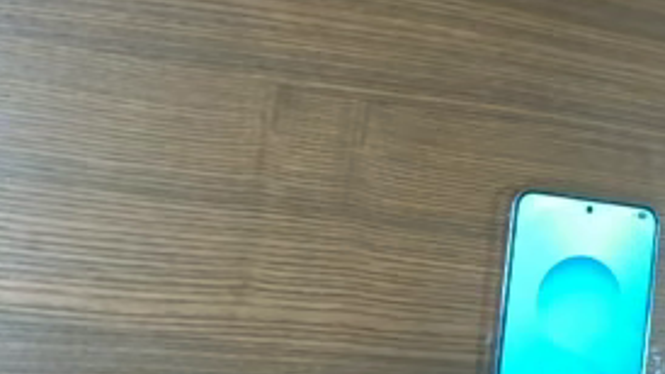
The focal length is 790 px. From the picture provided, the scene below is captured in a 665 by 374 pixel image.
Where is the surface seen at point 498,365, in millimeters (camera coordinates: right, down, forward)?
(71, 76, 326)

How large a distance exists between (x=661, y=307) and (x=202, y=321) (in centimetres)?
20.2

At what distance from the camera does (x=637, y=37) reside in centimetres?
35.1

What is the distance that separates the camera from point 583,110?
0.34 m

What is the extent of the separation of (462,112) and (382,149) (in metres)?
0.04

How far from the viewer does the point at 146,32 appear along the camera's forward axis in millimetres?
322

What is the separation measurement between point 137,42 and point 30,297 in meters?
0.10

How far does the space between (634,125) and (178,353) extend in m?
0.22

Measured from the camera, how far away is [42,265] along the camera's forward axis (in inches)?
12.23

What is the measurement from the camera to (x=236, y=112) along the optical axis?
0.32 metres

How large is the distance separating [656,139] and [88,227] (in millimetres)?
245

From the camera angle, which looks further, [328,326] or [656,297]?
[656,297]

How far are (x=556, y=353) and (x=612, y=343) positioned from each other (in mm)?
27

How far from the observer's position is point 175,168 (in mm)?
320

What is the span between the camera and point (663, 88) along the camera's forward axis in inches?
13.81

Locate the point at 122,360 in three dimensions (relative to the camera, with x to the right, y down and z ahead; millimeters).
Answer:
(-77, 66, 312)

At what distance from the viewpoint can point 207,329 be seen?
31.7cm

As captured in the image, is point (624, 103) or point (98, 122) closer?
point (98, 122)

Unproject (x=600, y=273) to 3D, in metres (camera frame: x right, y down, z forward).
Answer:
(0.118, 0.038, 0.331)

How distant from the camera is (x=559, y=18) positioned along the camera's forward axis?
0.35 m
